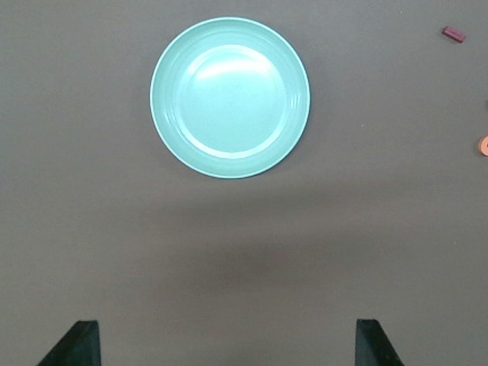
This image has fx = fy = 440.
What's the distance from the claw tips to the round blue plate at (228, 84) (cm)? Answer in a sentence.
From the end effector fingertips to the round blue plate at (228, 84) it is 42.1 centimeters.
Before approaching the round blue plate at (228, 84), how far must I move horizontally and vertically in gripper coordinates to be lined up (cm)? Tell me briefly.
Go 2.5 centimeters left and 13.0 centimeters up.
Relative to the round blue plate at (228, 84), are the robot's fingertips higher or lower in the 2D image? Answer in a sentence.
The robot's fingertips are lower in the 2D image.
